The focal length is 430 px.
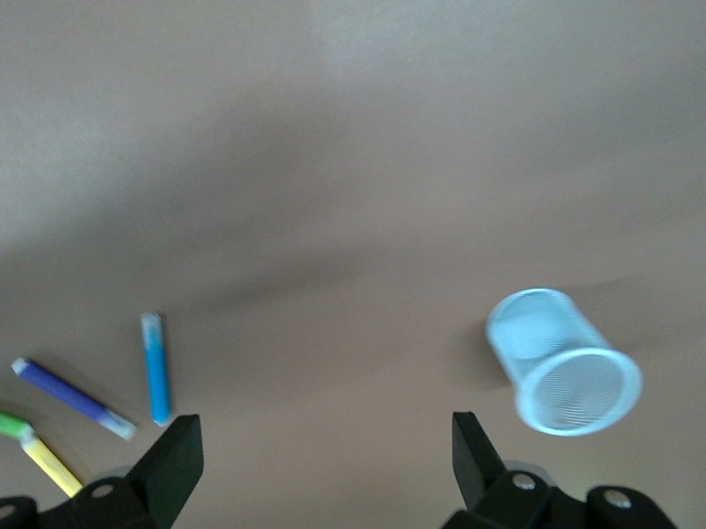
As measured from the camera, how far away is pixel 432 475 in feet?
1.681

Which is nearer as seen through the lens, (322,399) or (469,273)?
(469,273)

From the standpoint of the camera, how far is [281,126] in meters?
0.337

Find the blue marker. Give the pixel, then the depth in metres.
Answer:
[156, 369], 0.426 metres

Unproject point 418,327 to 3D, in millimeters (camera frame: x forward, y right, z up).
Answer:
(420, 62, -61)

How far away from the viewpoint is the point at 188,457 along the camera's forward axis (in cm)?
13.8

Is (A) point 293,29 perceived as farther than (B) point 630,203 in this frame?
No

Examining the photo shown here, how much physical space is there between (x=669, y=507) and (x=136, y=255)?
698mm

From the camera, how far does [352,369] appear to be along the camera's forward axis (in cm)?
44.1

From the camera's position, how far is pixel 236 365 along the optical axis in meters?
0.438

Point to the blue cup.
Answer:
(564,364)

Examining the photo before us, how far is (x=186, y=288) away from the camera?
0.399 m

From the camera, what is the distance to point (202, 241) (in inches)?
14.89

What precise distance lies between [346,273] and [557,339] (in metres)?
0.185

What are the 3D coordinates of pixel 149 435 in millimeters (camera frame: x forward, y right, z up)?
(479, -233, -192)

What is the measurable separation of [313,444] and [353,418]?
0.200 ft

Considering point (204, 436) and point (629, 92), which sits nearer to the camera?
point (629, 92)

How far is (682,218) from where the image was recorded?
37.3 centimetres

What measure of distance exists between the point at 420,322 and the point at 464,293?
0.051 m
